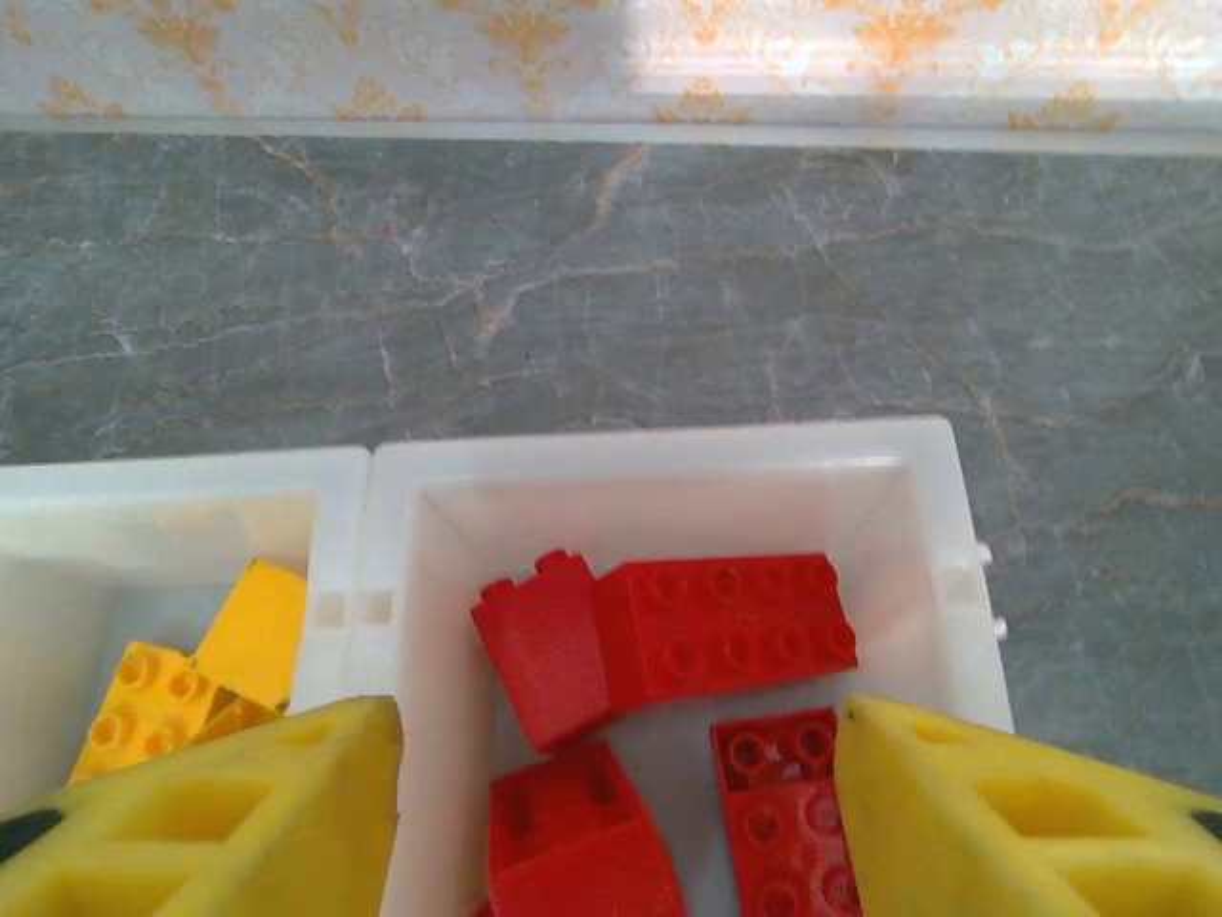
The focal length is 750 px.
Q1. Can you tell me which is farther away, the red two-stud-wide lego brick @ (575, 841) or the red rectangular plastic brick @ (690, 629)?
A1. The red rectangular plastic brick

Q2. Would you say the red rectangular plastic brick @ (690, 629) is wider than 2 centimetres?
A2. Yes

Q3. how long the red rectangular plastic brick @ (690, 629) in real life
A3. 6.2 centimetres

